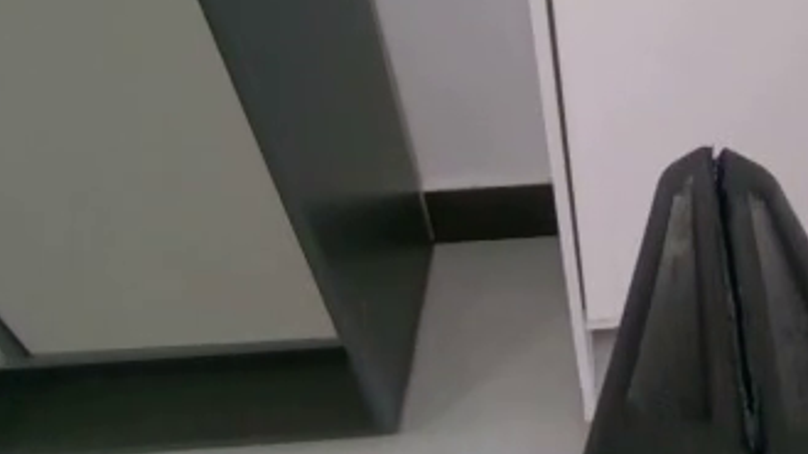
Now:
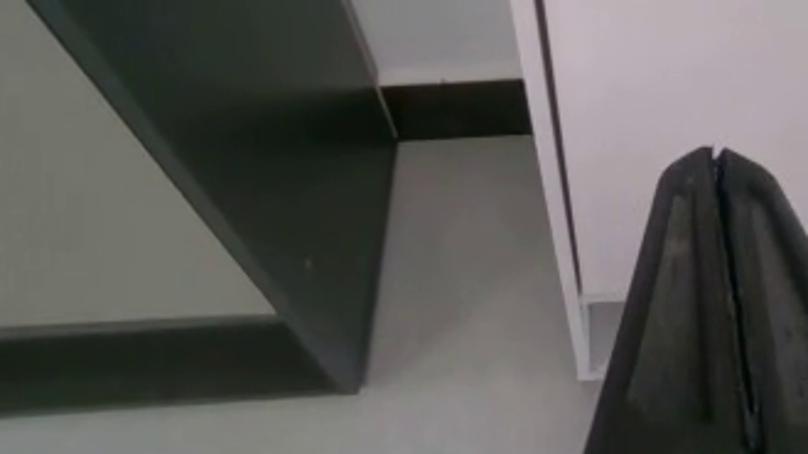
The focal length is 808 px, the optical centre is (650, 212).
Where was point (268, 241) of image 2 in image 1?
[339, 271]
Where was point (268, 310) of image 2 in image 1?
[333, 334]
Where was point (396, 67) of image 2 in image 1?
[438, 176]
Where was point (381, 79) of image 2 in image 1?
[425, 186]
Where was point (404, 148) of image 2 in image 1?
[438, 249]
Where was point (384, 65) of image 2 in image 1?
[427, 173]
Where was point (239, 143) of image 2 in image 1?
[326, 189]
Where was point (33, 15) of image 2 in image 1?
[219, 58]
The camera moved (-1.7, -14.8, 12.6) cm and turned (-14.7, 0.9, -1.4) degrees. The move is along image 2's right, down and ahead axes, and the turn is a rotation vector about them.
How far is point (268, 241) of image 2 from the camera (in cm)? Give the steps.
Same point in image 1: (339, 271)
Lens distortion: small
With the camera's turn undone = (339, 271) rotated by (14.7, -0.9, 1.4) degrees = (320, 54)
Shift in y = 54 − 241 = -187 px
Pixels from centre = 54 − 212 = -158 px
Depth = (focal length × move down − pixels from centre × move ahead) ÷ shift = (808 × (-14.8) − (-158) × 12.6) ÷ (-187) = (-11958.4 − (-1990.8)) ÷ (-187) = -9967.6 ÷ (-187) = 53.3 cm
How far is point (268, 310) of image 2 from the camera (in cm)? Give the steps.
Same point in image 1: (333, 334)
Lens distortion: small
With the camera's turn undone = (333, 334) rotated by (14.7, -0.9, 1.4) degrees = (319, 118)
Shift in y = 118 − 310 = -192 px
Pixels from centre = 118 − 212 = -94 px
Depth = (focal length × move down − pixels from centre × move ahead) ÷ shift = (808 × (-14.8) − (-94) × 12.6) ÷ (-192) = (-11958.4 − (-1184.4)) ÷ (-192) = -10774 ÷ (-192) = 56.1 cm
